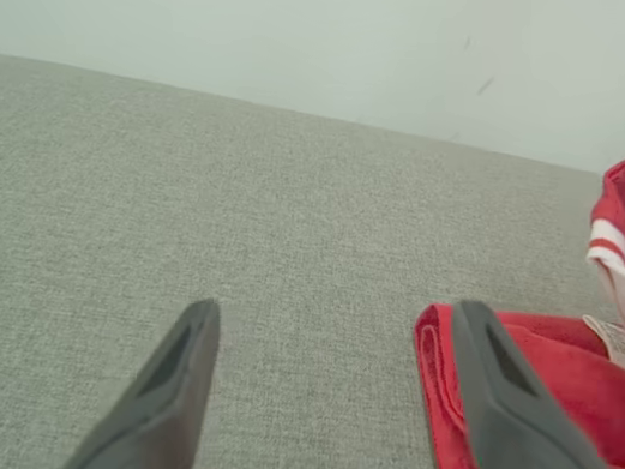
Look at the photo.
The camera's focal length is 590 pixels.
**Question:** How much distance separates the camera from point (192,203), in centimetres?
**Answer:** The depth is 28.0 centimetres.

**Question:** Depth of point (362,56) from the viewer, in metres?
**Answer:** The depth is 0.570 metres.

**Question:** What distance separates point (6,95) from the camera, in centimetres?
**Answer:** Close to 35.0 centimetres.

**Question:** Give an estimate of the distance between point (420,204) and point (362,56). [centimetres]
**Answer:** About 29.4 centimetres apart.

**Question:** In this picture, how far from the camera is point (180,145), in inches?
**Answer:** About 13.0 inches from the camera.

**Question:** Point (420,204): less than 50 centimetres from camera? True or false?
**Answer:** True

